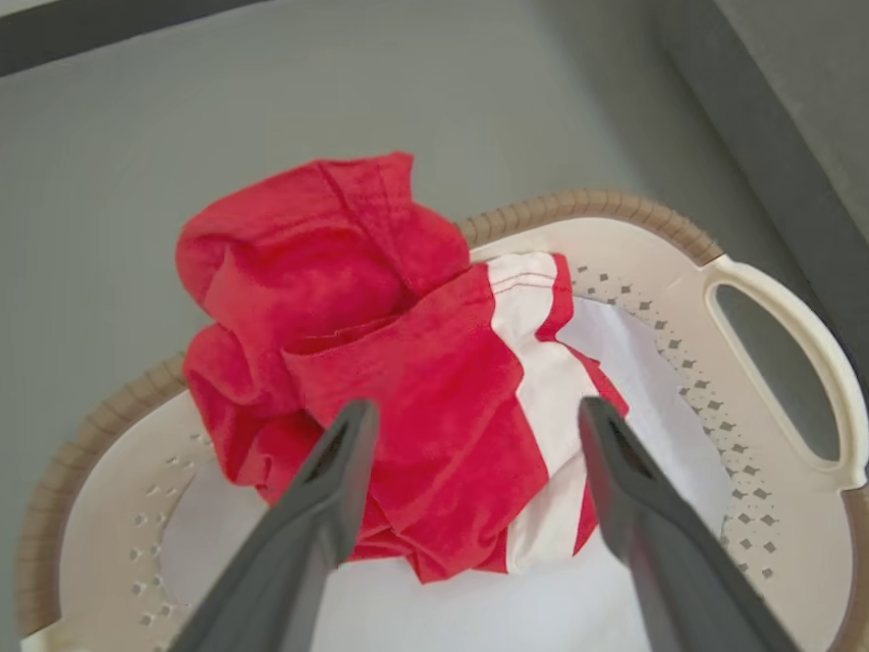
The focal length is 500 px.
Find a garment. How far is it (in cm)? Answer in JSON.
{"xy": [358, 312], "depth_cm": 17.7}
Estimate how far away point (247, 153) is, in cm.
34.5
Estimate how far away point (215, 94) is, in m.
0.35
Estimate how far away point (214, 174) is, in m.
0.34
